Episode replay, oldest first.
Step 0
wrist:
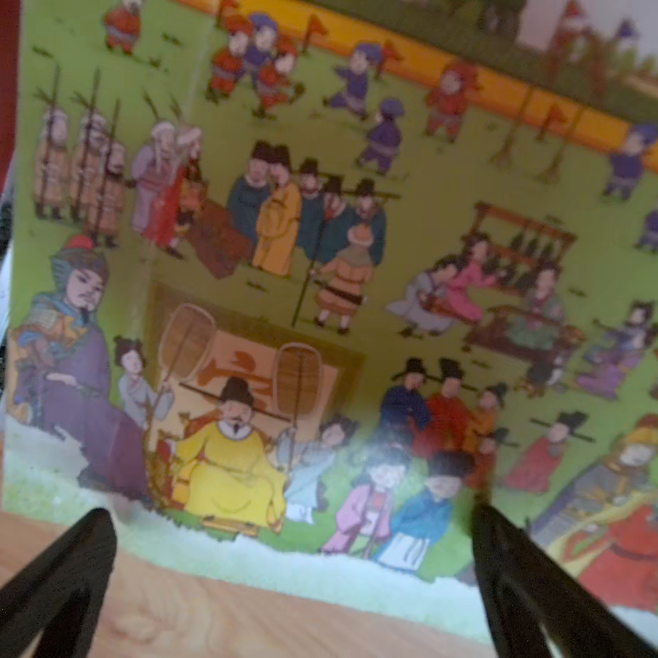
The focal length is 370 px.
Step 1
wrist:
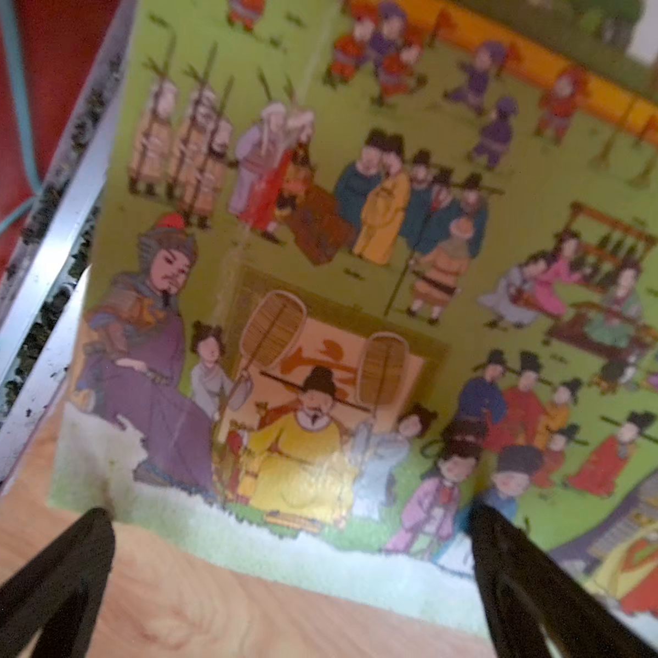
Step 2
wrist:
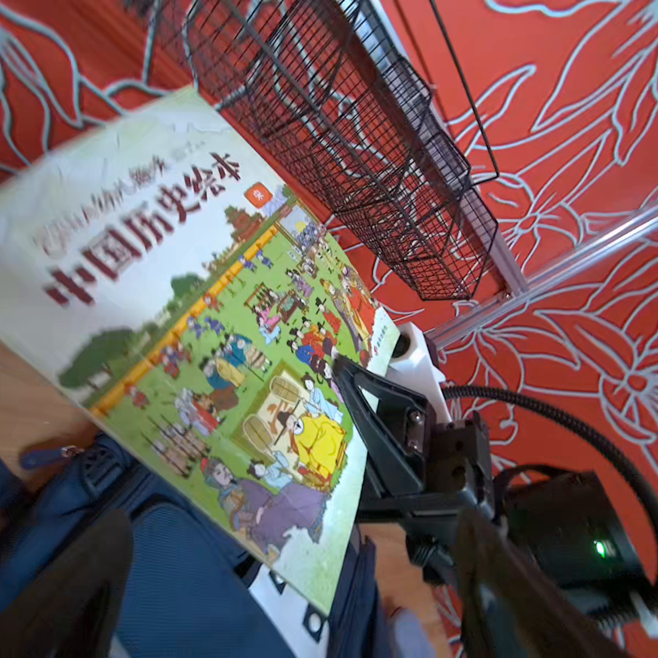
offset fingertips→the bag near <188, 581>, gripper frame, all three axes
Estimate: 3 inches left, 9 inches down and 5 inches forward.

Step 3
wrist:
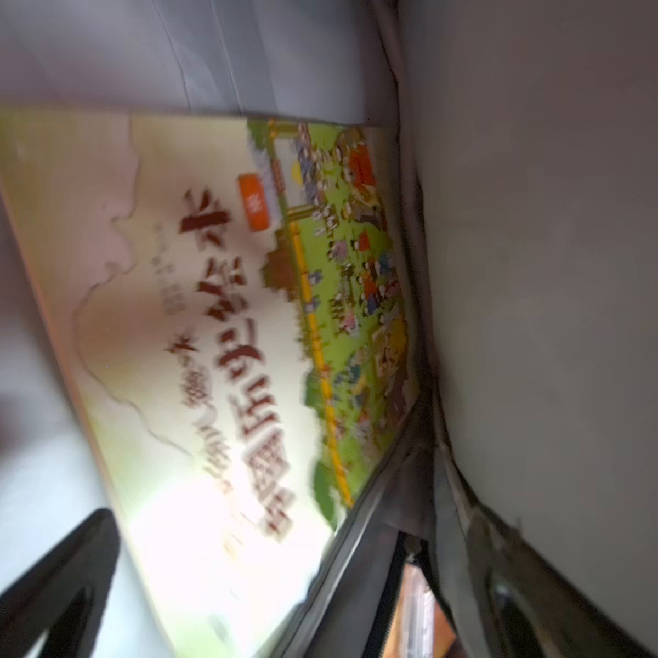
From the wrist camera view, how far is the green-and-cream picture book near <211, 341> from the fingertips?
I estimate 3 inches.

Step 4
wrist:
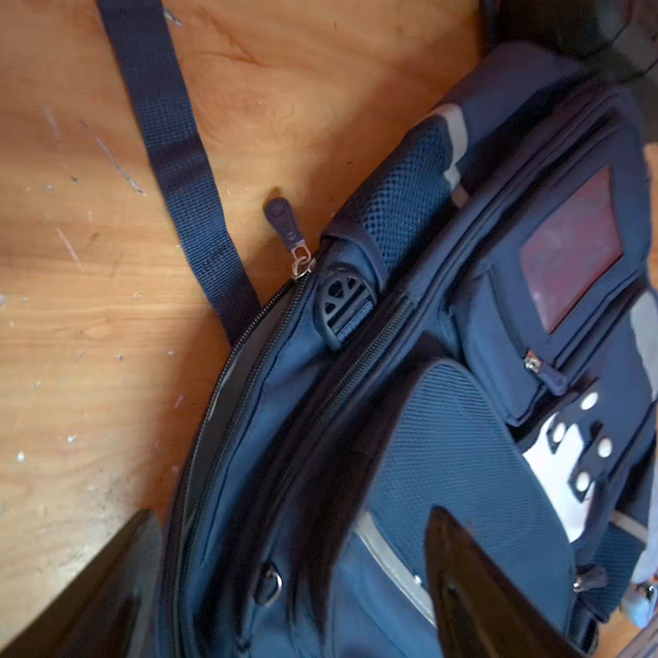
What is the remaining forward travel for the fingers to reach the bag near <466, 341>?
Something like 4 inches.

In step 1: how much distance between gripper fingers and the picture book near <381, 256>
The fingertips are 3 inches from the picture book near <381, 256>.

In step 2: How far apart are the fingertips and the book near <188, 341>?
I estimate 4 inches.

